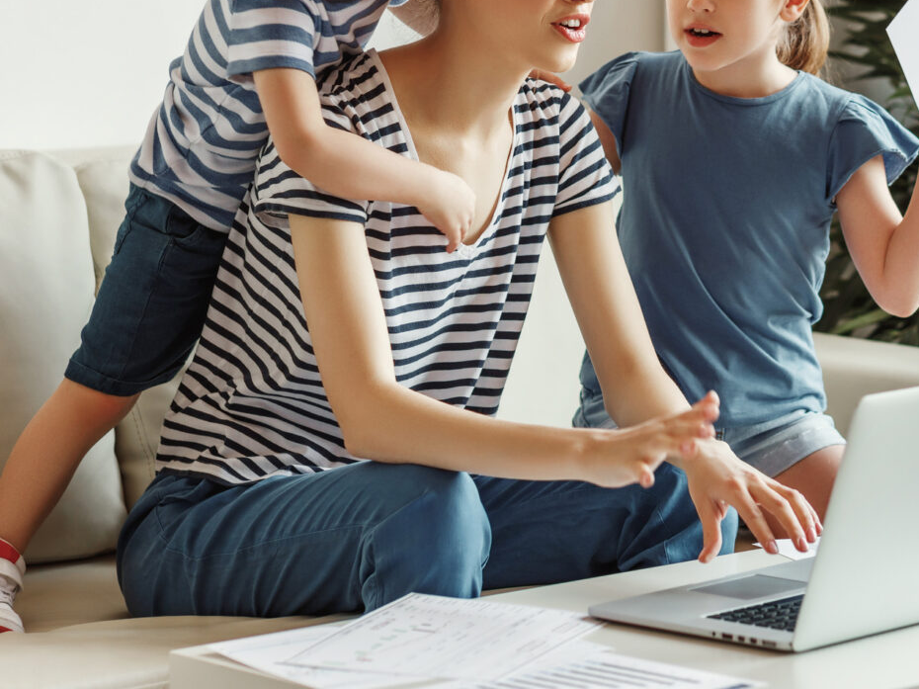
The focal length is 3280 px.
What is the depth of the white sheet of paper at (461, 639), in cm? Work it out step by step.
Edge pixels: (325, 637), (583, 637)
Actual span ≈ 22.8 cm
Span in the image = 583 − 325 = 258 px
Distance from the camera = focal length × actual span ÷ span in the image = 3280 × 22.8 ÷ 258 = 289.9 cm
